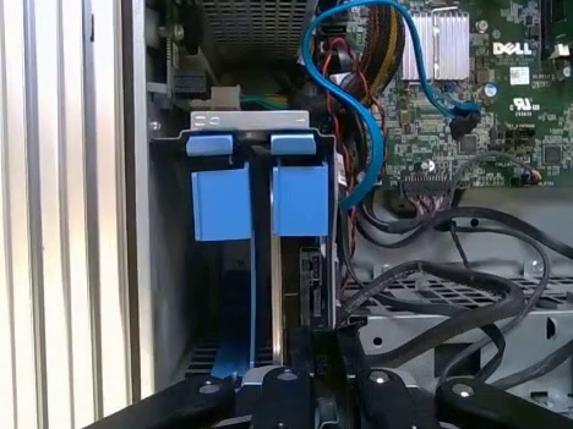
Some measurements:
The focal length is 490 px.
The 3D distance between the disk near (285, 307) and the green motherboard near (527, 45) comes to 0.26 metres.
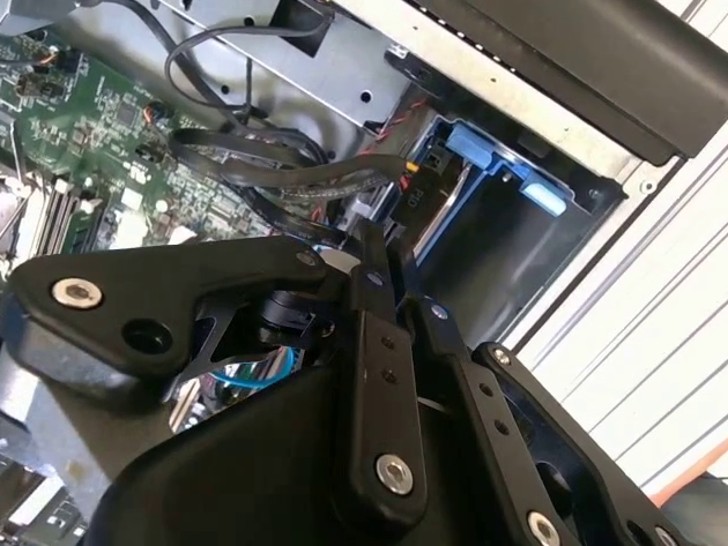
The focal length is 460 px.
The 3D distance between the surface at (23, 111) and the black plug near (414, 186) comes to 0.30 metres.
